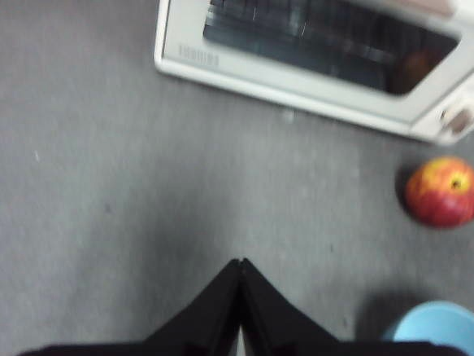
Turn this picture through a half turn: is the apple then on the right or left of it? left
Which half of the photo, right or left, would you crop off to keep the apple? left
